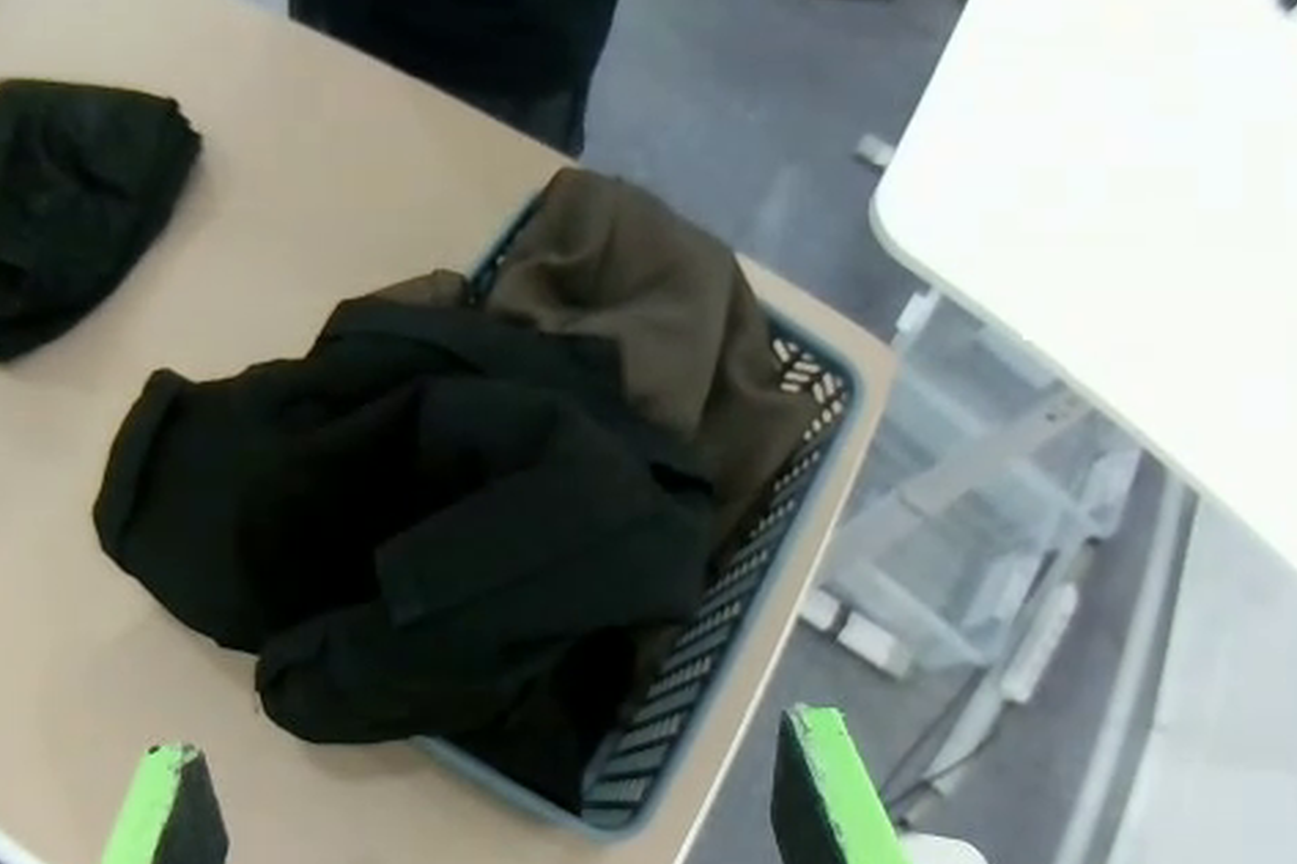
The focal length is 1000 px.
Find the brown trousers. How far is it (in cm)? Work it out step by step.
Pixel: (637, 308)
Edges: (534, 204), (787, 460)
Apparent span = √((787 − 534)² + (460 − 204)²) = 360 px
Real span ≈ 19.2 cm
Distance from the camera = focal length × real span ÷ apparent span = 1000 × 19.2 ÷ 360 = 53.3 cm
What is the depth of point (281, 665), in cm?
37.0
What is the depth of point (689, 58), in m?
2.021
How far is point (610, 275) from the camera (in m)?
0.503
